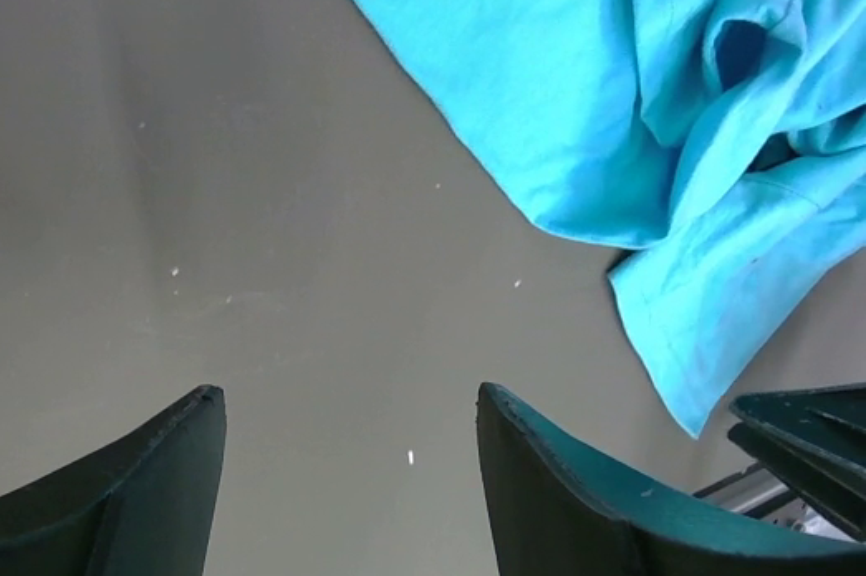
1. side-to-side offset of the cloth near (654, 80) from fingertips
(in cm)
11.9 cm to the right
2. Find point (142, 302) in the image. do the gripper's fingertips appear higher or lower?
lower
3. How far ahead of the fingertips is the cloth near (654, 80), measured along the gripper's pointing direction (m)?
0.152 m
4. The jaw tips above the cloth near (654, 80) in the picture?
no
